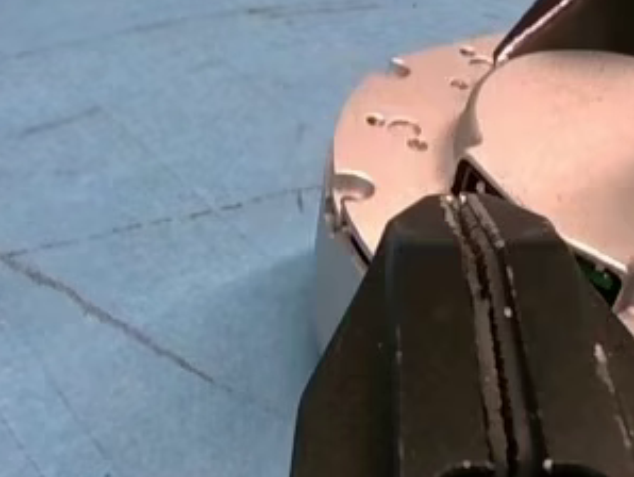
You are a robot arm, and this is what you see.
The distance separating point (373, 473) and the motor housing seen at (407, 137) is roughly 80mm.
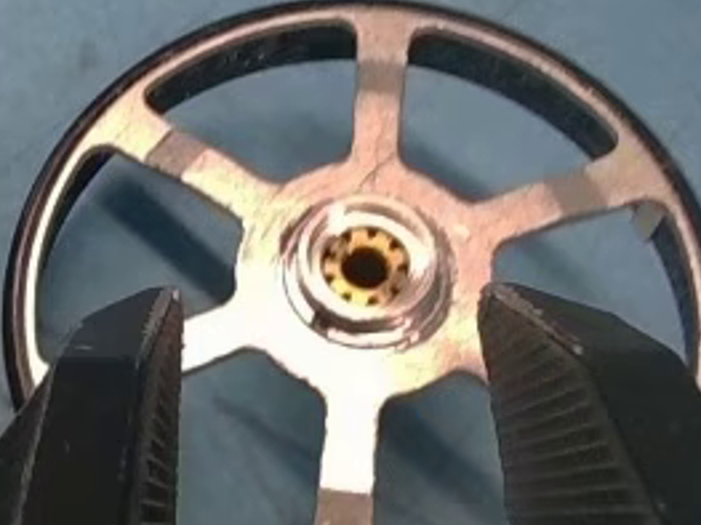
The distance separating point (523, 433) and the spoked rotor seen at (366, 323) is roughly 40mm.
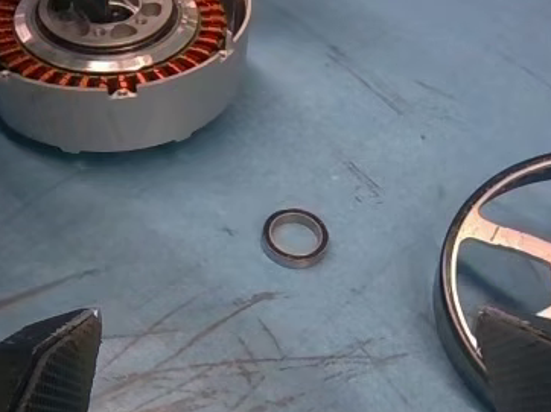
The distance separating point (504, 262) and point (429, 353) is roughly 45mm.
